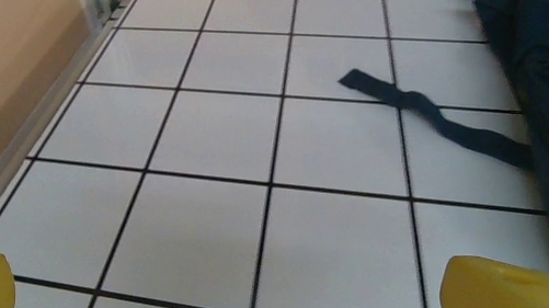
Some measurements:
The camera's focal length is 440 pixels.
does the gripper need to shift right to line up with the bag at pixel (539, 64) Yes.
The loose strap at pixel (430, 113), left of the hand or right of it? I'm going with right.
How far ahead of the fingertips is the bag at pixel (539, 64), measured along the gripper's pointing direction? About 23.8 cm along the axis.
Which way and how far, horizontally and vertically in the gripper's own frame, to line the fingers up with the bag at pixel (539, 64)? Shift 23.6 cm right and 3.2 cm down.
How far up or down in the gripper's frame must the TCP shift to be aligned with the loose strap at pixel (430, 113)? It's 7.9 cm down in the gripper's frame.
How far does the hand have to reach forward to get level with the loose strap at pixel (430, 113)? 25.1 cm ahead.
